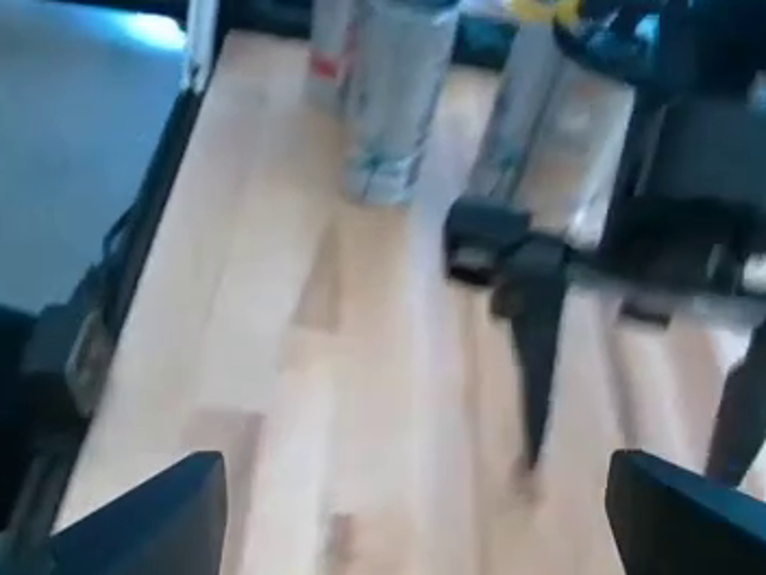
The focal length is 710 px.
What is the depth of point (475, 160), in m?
0.562
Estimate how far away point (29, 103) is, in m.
1.915
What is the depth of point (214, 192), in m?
0.525
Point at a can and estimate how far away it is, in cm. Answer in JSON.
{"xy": [412, 16], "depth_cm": 42.2}
